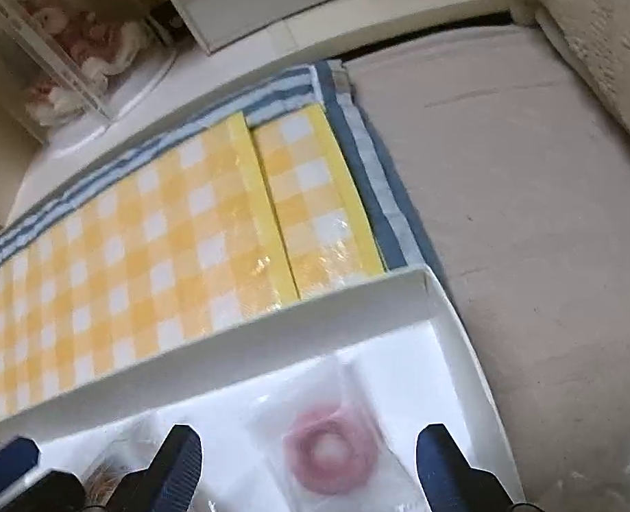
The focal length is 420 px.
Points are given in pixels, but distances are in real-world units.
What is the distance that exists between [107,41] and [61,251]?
0.219 meters

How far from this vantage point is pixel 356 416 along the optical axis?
17.7 cm

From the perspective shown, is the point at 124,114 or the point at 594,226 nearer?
the point at 594,226

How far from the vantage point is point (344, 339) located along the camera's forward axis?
190mm

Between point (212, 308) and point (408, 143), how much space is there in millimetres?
161

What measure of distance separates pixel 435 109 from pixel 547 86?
0.296ft

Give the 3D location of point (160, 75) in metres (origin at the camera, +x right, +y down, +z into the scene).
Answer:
(-0.155, -0.191, 0.389)

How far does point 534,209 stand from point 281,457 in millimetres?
192

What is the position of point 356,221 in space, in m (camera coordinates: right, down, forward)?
(0.022, -0.019, 0.228)

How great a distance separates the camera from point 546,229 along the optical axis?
0.214 metres

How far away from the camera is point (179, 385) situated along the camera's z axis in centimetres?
19.6

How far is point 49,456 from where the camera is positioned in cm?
22.2

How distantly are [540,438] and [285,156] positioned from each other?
0.210 meters

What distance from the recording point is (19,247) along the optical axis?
32.4 centimetres

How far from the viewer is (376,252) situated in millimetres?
220

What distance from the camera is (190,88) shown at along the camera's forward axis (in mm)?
352

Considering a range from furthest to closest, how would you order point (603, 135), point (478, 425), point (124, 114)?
point (124, 114), point (603, 135), point (478, 425)

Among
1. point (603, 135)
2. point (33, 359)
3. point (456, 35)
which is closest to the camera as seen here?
point (603, 135)

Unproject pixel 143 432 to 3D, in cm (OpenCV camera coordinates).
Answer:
(-9.6, 9.6, 20.7)

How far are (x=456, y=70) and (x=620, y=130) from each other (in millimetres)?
127

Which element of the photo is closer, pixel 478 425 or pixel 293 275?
pixel 478 425

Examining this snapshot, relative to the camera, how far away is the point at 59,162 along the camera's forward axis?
15.16 inches

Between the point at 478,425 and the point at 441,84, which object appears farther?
the point at 441,84
